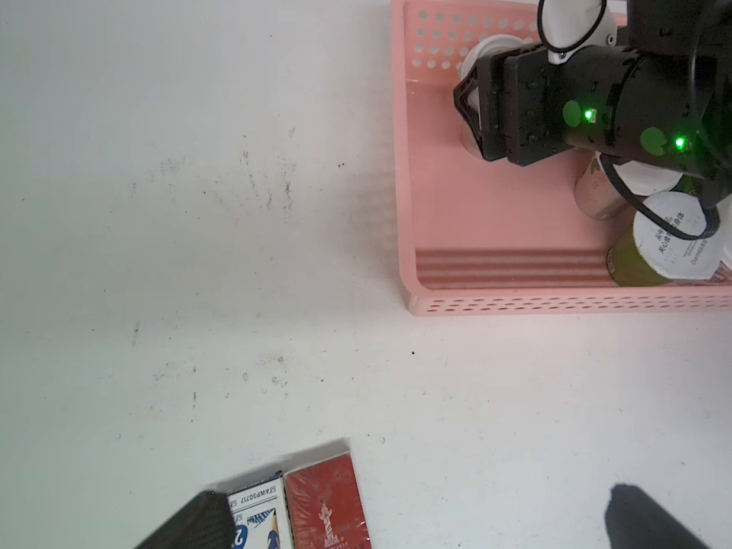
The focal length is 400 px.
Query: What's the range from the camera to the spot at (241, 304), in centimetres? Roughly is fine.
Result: 34 centimetres, roughly.
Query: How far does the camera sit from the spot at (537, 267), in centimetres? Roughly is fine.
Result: I'd say 34 centimetres.
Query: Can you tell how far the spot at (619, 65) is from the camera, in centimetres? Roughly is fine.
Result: 20 centimetres.
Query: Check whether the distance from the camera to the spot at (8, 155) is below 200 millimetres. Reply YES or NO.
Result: NO
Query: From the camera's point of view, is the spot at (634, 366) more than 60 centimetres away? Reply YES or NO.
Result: NO
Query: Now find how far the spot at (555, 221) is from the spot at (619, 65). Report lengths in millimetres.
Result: Close to 172 millimetres.
